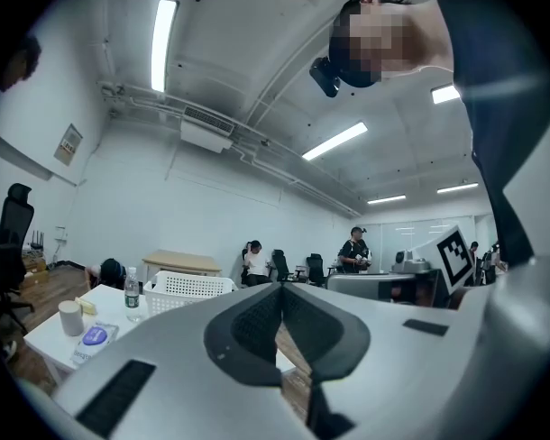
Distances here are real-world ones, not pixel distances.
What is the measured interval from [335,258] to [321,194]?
2496 mm

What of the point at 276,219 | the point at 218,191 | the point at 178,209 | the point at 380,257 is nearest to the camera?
the point at 178,209

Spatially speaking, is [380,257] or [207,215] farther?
[380,257]

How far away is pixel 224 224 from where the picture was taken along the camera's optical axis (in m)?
2.71

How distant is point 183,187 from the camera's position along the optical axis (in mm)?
2300

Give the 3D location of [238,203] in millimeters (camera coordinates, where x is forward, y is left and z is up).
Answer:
(2902, 796, 363)

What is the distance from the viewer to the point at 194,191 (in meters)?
2.42

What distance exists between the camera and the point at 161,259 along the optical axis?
4.746ft

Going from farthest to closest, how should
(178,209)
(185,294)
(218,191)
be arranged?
(218,191) → (178,209) → (185,294)

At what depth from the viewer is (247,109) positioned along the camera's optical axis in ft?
6.65

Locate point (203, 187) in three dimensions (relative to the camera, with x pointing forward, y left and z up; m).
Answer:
(2.513, 1.437, 0.654)

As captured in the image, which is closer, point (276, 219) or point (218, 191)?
point (218, 191)

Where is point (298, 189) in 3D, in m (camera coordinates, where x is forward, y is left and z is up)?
(3.901, -0.701, 0.889)

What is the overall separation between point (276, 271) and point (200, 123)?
10.969 feet

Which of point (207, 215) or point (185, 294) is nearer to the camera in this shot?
point (185, 294)

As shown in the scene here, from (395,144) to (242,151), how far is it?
3.46 meters

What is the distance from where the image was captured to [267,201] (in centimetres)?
329.4

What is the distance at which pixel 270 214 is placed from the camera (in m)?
3.31

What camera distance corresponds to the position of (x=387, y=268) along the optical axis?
3.66 metres

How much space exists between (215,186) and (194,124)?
1236mm

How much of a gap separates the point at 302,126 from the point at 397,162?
281.9 cm

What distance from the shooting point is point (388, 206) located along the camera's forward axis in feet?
13.79

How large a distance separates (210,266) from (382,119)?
12.865 feet
